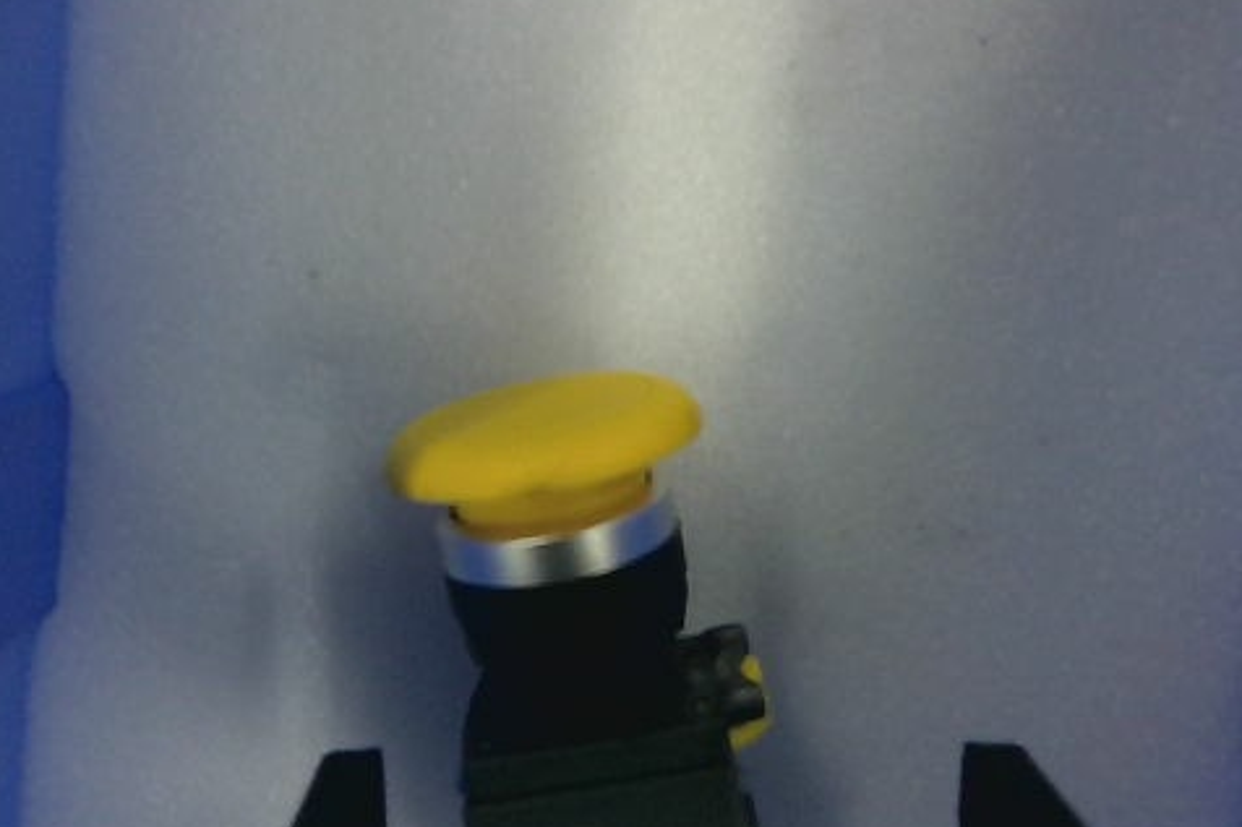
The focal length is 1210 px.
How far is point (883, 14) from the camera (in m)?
0.164
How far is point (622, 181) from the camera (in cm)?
16.7
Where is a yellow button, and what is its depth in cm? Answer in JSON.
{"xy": [554, 455], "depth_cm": 13.8}
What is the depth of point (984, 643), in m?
0.175
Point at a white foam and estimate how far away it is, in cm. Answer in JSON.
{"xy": [896, 95], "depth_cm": 16.6}
